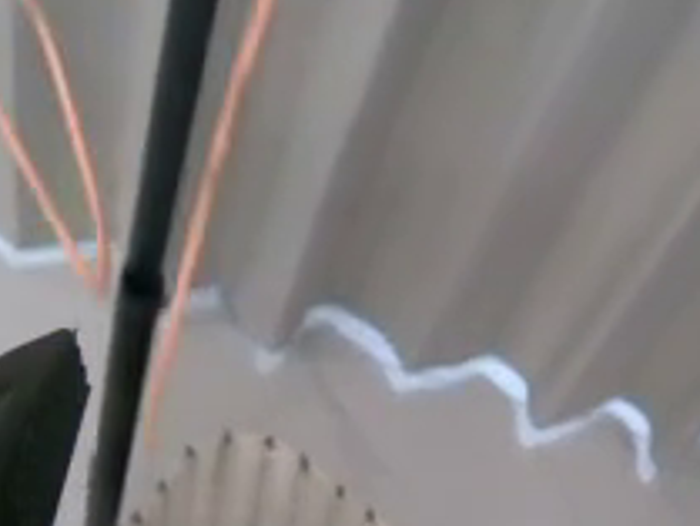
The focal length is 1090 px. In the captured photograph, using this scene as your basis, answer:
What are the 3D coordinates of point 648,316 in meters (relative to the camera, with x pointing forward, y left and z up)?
(1.383, -0.389, -0.071)

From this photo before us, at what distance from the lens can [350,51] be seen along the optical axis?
114.1 cm

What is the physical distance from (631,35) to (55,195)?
74.4 cm

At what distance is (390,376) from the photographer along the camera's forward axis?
153.3 cm

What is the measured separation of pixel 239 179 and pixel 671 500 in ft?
2.53

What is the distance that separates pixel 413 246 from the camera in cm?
138.2

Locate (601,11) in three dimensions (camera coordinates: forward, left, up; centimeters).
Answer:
(107.4, -24.7, 24.2)

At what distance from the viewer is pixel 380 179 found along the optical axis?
4.262 feet

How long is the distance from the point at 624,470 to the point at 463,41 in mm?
721

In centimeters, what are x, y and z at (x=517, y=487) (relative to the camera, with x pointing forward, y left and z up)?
(147.0, -23.6, -31.4)

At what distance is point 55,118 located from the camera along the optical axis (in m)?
1.32

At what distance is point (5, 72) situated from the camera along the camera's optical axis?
1.26 m

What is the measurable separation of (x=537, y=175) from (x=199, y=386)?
0.53 meters

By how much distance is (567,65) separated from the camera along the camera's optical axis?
1124 mm

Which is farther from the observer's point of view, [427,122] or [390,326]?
[390,326]

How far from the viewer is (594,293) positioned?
138.1 cm

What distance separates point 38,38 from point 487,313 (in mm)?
646

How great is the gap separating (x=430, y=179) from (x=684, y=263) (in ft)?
1.08

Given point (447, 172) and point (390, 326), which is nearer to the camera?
point (447, 172)

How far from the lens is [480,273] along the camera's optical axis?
4.516 ft
